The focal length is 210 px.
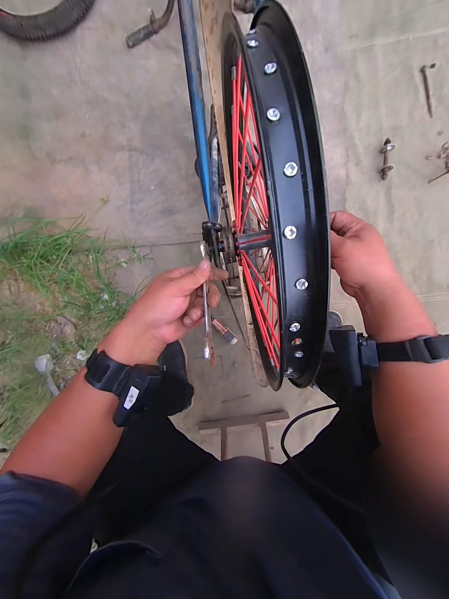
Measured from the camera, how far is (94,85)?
2.457ft

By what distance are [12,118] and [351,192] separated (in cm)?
121.1

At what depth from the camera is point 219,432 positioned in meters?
0.724

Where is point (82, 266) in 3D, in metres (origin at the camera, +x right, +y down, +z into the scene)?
(-0.528, -0.123, 0.774)

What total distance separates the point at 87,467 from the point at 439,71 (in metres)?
1.373

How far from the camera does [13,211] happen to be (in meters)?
0.759

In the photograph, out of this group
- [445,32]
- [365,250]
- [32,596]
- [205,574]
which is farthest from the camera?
[445,32]

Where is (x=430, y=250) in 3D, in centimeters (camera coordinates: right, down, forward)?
(68.1, -16.3, 68.9)

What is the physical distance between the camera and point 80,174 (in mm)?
766

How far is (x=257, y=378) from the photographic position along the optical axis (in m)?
0.540

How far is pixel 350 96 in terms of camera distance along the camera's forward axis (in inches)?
27.96

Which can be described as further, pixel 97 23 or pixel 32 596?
pixel 97 23

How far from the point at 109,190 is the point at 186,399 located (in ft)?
2.572

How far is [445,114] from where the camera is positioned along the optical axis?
0.695 metres

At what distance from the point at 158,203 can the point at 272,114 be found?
741 mm

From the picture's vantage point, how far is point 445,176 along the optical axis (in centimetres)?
66.3

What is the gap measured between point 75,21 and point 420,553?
1.497 m

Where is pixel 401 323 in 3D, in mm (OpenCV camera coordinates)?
(195, 26, 229)

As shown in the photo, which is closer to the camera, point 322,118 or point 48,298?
point 322,118

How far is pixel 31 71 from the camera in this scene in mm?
757

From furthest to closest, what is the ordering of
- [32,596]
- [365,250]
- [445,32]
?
1. [445,32]
2. [365,250]
3. [32,596]

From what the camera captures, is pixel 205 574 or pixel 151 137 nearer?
pixel 205 574

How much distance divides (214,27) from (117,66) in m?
0.692
